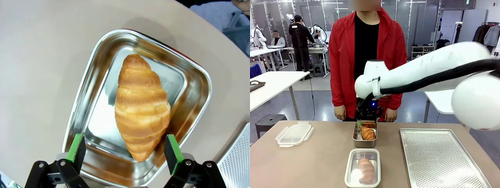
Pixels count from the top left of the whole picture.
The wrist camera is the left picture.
| the croissant at (141, 106) span across (millimetres) | 61 |
| camera depth of the croissant at (141, 106) (millimetres) | 147 |
